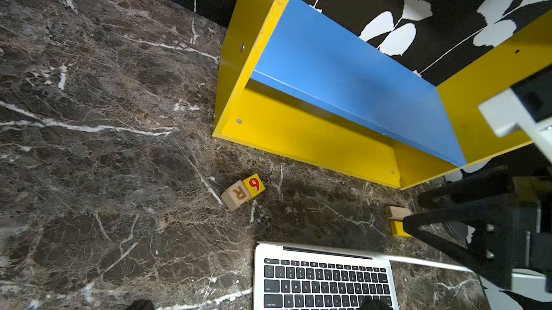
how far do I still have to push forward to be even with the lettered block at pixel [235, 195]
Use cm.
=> about 21.5 cm
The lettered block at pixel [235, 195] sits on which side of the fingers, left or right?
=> left
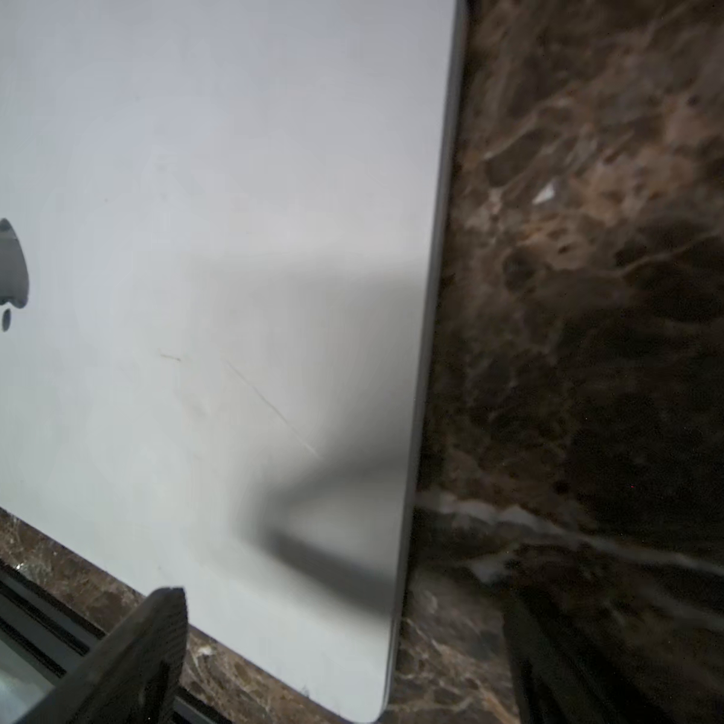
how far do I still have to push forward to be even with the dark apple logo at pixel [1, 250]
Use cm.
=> about 8.4 cm
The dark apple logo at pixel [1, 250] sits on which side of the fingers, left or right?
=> left
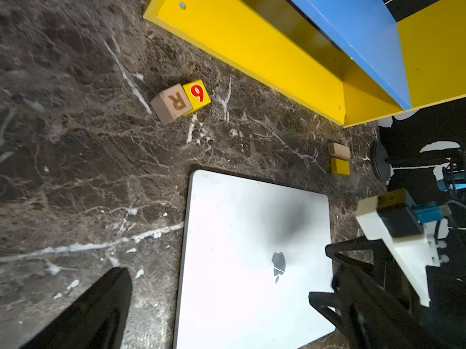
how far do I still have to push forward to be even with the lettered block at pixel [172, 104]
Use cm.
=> about 17.8 cm
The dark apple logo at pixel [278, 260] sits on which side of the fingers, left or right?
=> right
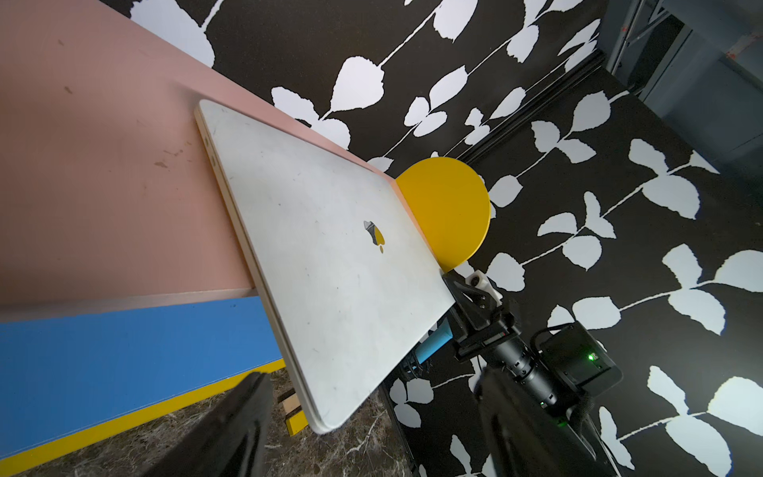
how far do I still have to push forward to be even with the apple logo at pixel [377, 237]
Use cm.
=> about 19.5 cm
